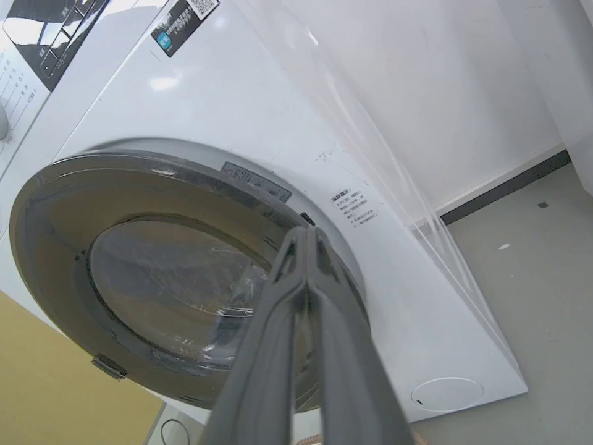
Question: The spot at pixel (105, 161) or the spot at pixel (150, 300), which one's closer?
Answer: The spot at pixel (105, 161).

Question: Give me the depth of the spot at pixel (380, 277).
Answer: 37.0cm.

Question: Depth check: which is nearer the camera, the spot at pixel (176, 339) or the spot at pixel (99, 44)?
Answer: The spot at pixel (99, 44).

Question: What's the depth of the spot at pixel (199, 42) in this frame?
Answer: 26.3cm.

Question: How far off is the spot at pixel (381, 274) from whoever took this picture?
Answer: 36.6cm.

